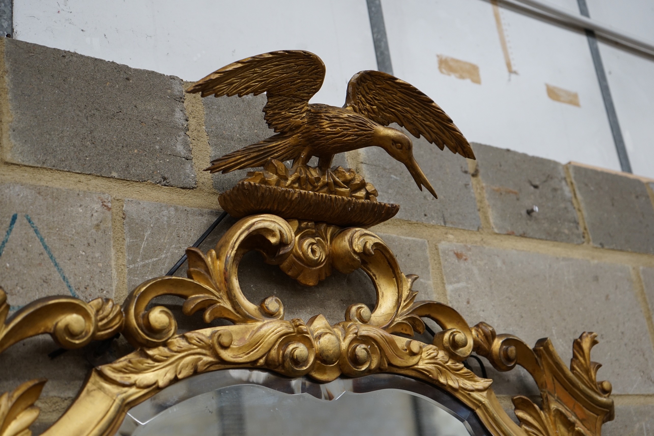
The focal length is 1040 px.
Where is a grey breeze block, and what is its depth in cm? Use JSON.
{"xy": [95, 116], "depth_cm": 151.8}
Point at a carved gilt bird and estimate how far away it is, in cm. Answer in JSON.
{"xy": [326, 119], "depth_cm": 155.8}
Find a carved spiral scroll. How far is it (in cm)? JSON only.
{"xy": [210, 284], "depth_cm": 144.8}
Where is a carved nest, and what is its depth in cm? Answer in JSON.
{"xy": [304, 205], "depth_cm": 153.7}
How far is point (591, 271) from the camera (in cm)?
195.6
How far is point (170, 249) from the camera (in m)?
1.508
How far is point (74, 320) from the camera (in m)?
1.323
